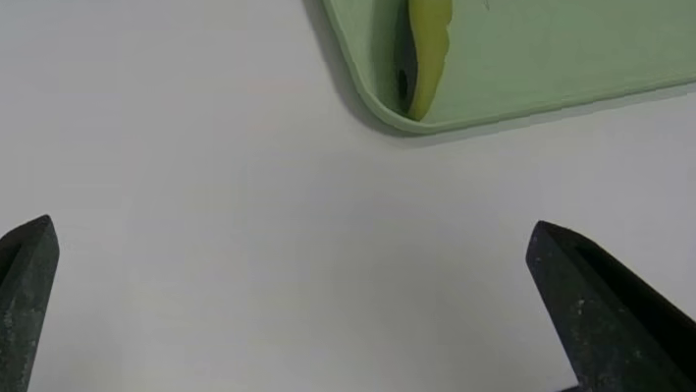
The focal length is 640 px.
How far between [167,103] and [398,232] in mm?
135

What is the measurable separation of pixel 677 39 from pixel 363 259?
0.868ft

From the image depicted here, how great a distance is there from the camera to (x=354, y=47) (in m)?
0.366

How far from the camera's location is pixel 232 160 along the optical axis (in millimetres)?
318

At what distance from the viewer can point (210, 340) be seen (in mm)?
277

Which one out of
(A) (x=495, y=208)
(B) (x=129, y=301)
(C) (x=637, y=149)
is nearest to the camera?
(B) (x=129, y=301)

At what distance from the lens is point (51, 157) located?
0.954 ft

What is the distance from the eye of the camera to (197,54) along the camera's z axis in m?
0.339

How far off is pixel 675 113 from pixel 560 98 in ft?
0.255

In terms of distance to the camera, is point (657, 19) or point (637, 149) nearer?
point (637, 149)

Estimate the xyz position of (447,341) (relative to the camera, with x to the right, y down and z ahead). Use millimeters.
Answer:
(47, 71, 311)

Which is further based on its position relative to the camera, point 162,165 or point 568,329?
point 162,165

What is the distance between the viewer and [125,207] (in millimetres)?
291

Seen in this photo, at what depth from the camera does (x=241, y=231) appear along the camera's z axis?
30.4 centimetres

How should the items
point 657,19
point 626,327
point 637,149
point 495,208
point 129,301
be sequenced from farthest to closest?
1. point 657,19
2. point 637,149
3. point 495,208
4. point 129,301
5. point 626,327

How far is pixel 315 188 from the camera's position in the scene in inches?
12.80

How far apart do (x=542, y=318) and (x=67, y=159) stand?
0.813 feet

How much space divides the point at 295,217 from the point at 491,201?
107 mm

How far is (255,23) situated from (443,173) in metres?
0.132

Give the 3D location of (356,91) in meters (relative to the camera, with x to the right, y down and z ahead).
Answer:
(0.003, -0.056, 0.358)

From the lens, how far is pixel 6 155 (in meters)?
0.284

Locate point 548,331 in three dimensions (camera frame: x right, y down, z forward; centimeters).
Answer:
(9.8, 6.8, 32.9)

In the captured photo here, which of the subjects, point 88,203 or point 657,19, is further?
point 657,19
